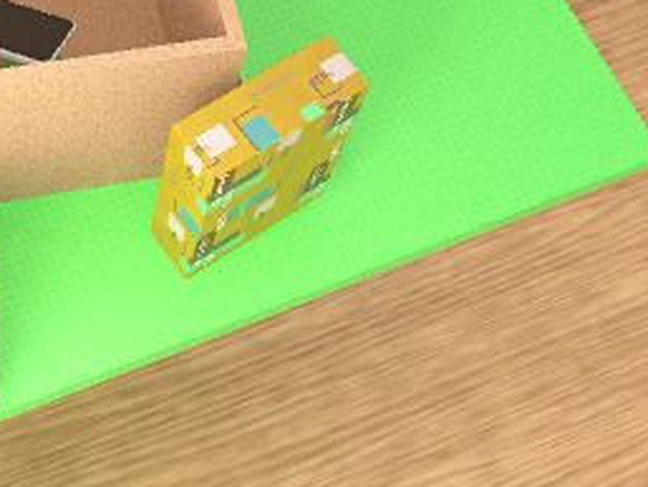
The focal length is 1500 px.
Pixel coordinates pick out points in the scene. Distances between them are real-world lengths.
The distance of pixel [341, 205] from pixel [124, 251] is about 0.2 m.
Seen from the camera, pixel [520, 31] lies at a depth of 1.6 m.
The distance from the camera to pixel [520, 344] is 2.5 m.
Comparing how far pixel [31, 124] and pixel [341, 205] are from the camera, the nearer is pixel [31, 124].
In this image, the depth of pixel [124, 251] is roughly 1.4 m.
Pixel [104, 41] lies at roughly 1.5 m from the camera.
